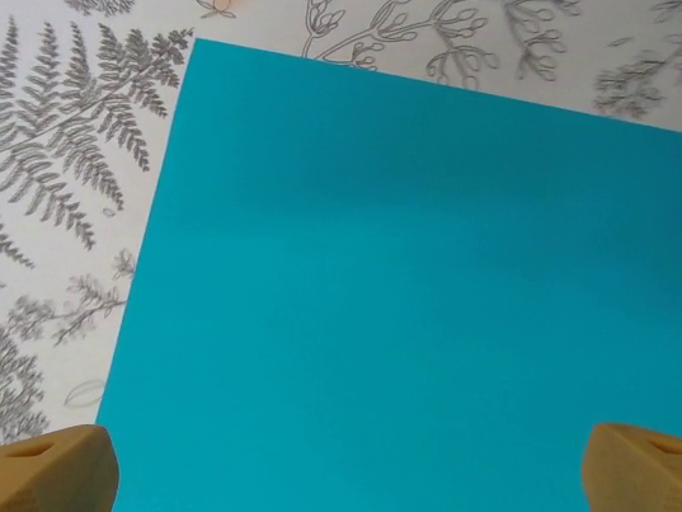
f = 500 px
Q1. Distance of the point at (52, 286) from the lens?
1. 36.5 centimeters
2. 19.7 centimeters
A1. 2

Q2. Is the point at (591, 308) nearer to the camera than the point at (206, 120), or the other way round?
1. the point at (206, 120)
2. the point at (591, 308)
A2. 2

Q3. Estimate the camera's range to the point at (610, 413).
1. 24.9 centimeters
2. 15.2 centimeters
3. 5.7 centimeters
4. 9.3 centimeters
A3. 2

